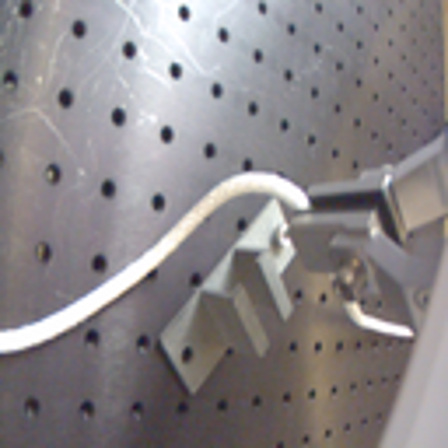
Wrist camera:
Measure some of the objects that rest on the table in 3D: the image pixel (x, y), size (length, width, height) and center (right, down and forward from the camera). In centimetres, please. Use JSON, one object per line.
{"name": "gray metal bracket", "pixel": [218, 316], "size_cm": [8.6, 3.0, 3.0], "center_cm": [1.2, 2.7, 17.8]}

